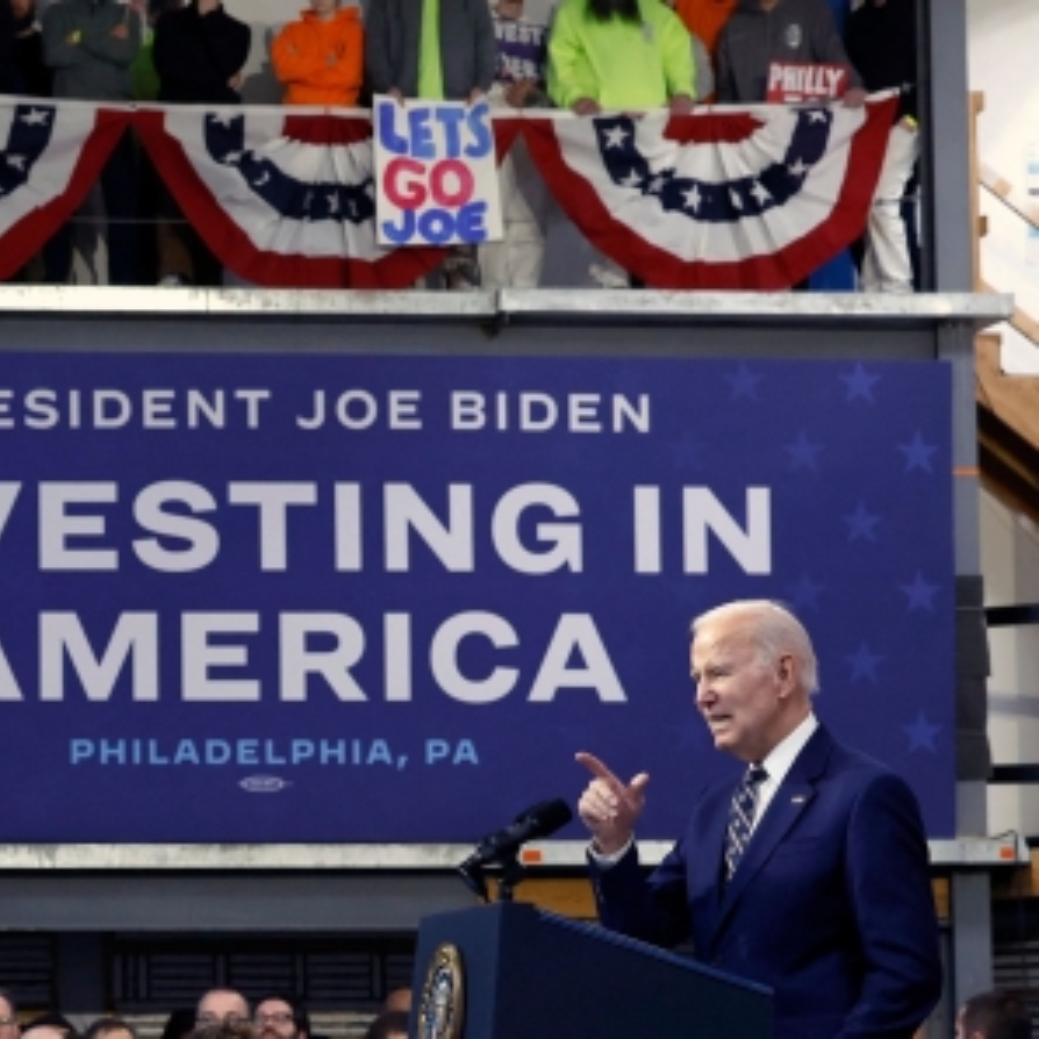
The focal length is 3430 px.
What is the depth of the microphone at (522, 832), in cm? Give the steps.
Opposite edges: (460, 872), (567, 803)
Real size across the line of sight ≈ 22.4 cm
Size in pixels = sqrt((567 - 460)^2 + (872 - 803)^2) = 127 px
Depth = focal length * real size / size in pixels = 3430 * 22.4 / 127 = 605.0 cm
